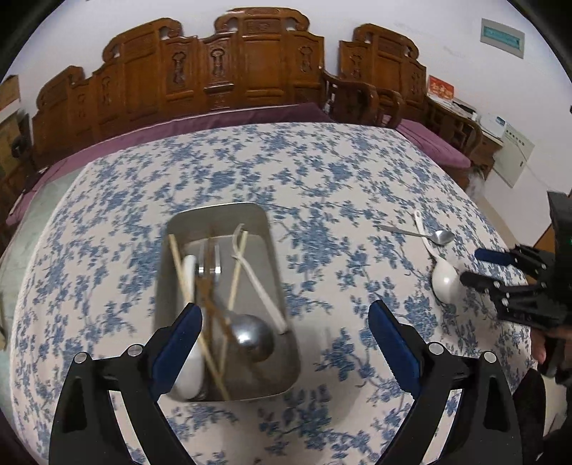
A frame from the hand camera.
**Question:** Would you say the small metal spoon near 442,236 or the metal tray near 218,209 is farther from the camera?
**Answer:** The small metal spoon.

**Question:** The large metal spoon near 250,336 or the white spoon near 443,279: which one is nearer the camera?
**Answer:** The large metal spoon.

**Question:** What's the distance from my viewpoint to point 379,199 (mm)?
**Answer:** 365 mm.

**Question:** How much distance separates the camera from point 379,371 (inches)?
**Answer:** 7.3 in.

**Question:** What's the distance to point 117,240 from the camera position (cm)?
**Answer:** 27.6 cm.

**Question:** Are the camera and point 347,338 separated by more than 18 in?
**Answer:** No.

